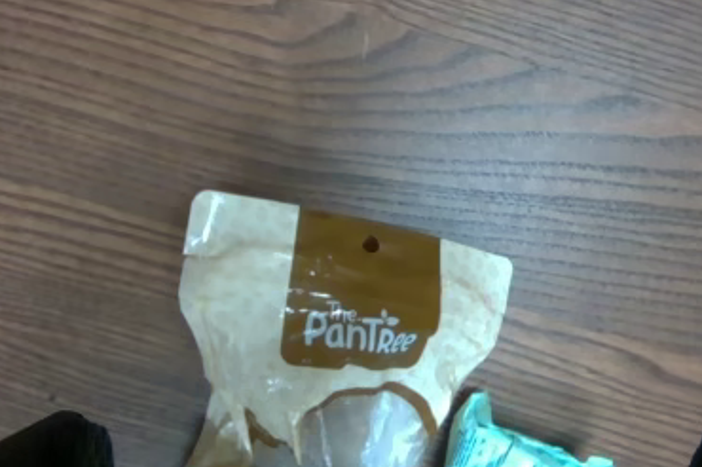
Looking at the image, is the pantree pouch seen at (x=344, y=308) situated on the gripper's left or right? left
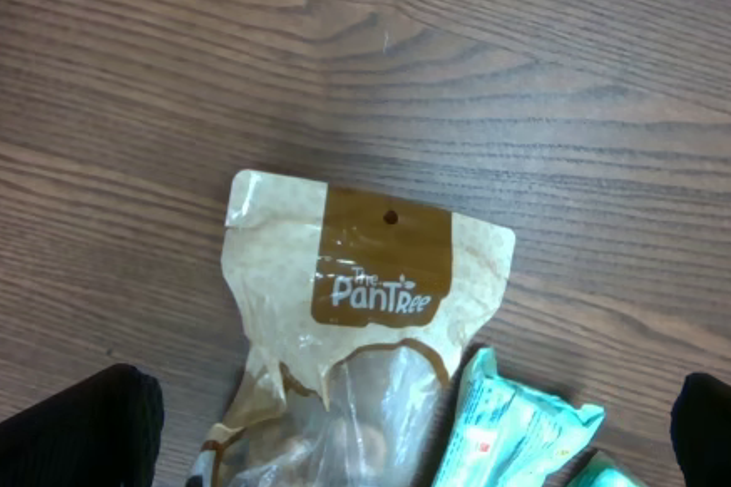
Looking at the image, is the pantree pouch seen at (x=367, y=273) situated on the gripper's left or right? left
